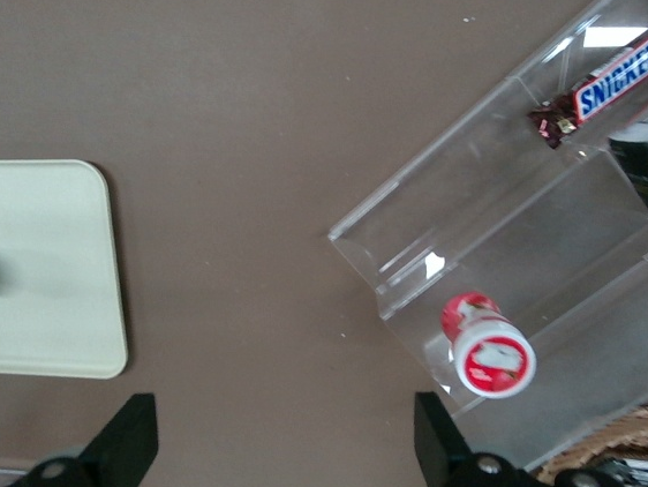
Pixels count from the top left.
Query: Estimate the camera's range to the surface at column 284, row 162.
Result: 18.5 in
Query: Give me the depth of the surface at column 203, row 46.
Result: 17.8 in
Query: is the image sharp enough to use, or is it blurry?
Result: Fairly sharp, some glare on plastic
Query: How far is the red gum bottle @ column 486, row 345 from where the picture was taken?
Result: 12.5 in
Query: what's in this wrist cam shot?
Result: A brown-grey tabletop with a pale rounded tray on the left, a clear plastic bin on the right holding a Snickers-style bar, a red and white container and a dark item, plus black gripper fingers and a bit of woven basket at the bottom.
